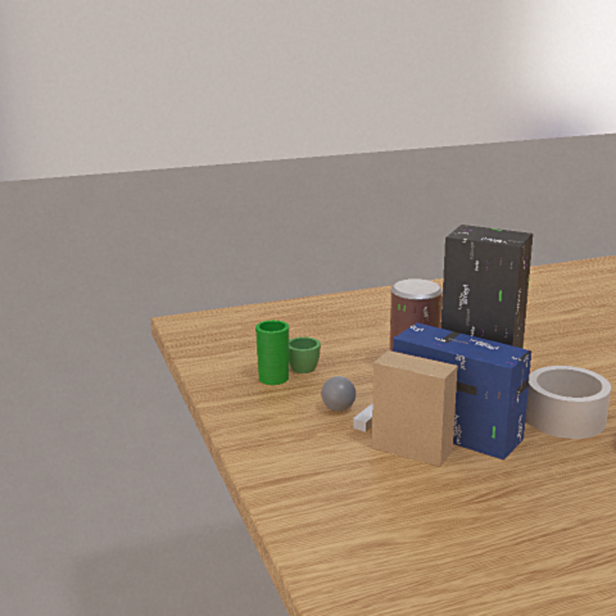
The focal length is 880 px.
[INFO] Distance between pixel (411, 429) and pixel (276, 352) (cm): 23.9
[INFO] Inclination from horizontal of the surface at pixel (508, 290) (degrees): 90
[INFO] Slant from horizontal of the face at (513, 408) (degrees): 90
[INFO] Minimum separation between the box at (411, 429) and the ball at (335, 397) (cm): 6.0
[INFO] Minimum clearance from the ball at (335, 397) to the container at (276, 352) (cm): 7.8
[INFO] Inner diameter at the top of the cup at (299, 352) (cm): 3.7
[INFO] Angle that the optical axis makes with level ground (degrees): 22
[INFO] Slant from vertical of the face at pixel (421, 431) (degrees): 0
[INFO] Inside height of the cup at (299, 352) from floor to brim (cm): 3.4
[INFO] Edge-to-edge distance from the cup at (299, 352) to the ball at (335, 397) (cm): 8.1
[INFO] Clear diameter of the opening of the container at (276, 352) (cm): 3.4
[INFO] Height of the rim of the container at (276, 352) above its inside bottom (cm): 7.2
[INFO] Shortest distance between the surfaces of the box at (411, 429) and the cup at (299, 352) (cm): 18.0
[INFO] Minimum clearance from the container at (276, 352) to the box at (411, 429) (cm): 18.0
